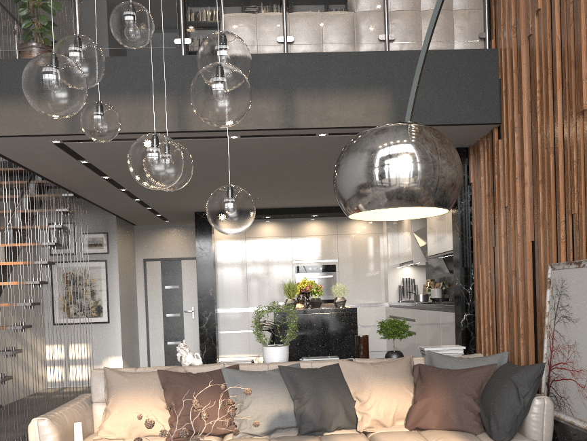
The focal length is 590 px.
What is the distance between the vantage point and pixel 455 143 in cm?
564

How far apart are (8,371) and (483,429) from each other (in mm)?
6578

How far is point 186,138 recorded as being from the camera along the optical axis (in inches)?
204

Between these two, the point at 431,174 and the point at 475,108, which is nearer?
the point at 431,174

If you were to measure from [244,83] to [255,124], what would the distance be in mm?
2622

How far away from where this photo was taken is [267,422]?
380 cm

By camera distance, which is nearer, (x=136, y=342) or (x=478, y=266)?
(x=478, y=266)

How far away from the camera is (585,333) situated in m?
3.47

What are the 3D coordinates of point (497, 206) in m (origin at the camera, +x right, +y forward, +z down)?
(1.70, 5.04, -0.11)

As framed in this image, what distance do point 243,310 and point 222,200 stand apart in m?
6.81

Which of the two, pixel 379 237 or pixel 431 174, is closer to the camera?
pixel 431 174

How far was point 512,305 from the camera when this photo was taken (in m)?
4.67

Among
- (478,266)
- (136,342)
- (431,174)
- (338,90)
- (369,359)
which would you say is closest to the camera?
(431,174)

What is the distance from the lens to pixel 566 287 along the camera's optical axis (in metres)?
3.75

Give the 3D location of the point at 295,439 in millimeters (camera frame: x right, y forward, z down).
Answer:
(13, 3564, 1364)

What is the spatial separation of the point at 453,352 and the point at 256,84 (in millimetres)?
2651

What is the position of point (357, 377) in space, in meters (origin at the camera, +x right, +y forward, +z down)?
(0.44, 4.02, 1.08)

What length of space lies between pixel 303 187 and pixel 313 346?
2.16 metres

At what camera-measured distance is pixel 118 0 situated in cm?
511

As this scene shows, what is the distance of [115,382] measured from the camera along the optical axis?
400cm

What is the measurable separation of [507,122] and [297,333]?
294cm

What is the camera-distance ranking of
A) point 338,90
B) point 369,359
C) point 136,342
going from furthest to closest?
point 136,342, point 338,90, point 369,359

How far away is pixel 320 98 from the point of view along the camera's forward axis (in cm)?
498
